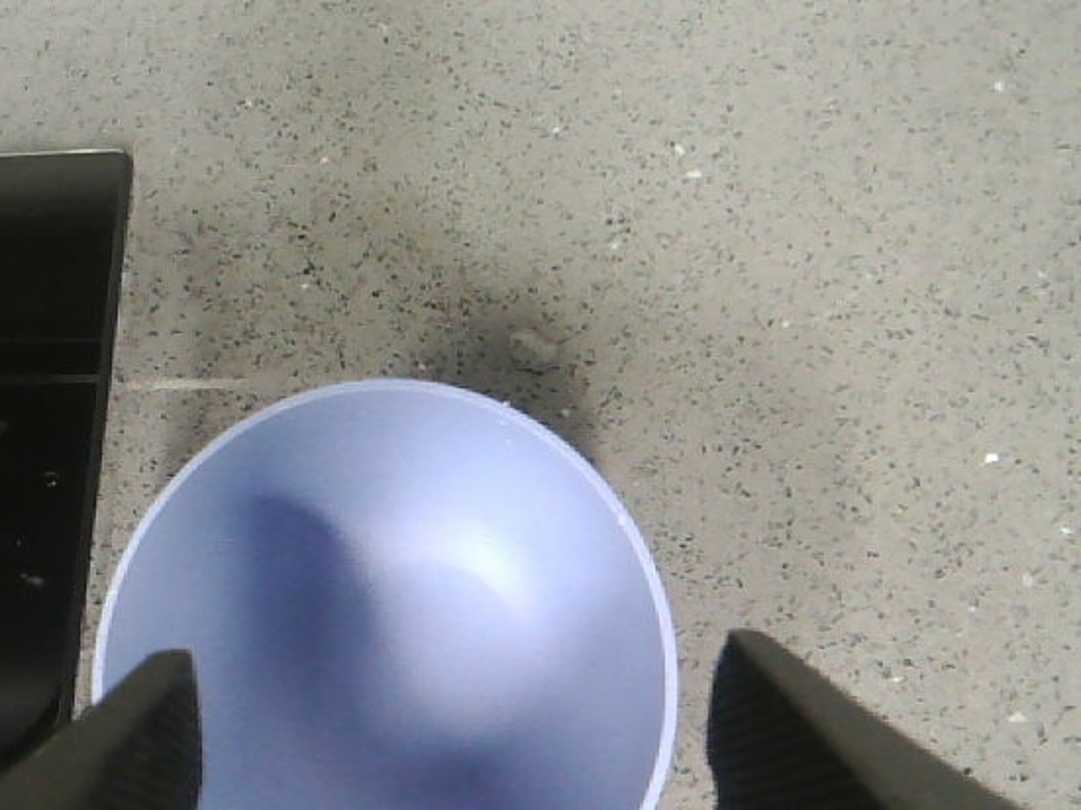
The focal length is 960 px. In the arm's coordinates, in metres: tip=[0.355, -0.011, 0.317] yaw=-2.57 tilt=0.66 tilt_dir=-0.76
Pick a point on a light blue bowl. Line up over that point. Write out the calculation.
Light blue bowl: at (395, 667)
Going straight down, the gripper lands at: (568, 715)
Gap right in the image ≈ -0.054 m
Gap up in the image ≈ 0.016 m
Image right, in the arm's axes = (cos(yaw), sin(yaw)) = (cos(-2.57), sin(-2.57)) = (-0.841, -0.541)
Image up, in the arm's axes = (-sin(yaw), cos(yaw)) = (0.541, -0.841)
Move = gap right × image right + gap up × image up = -0.054 × (-0.841, -0.541) + 0.016 × (0.541, -0.841) = (0.054, 0.016) m
New position = tip + move = (0.355, -0.011) + (0.054, 0.016) = (0.409, 0.005) m
Length of the move = √(0.054² + 0.016²) = 0.056 m
Lined up before moving (within 0.02 m)? 0.056 ≥ 0.02, so no
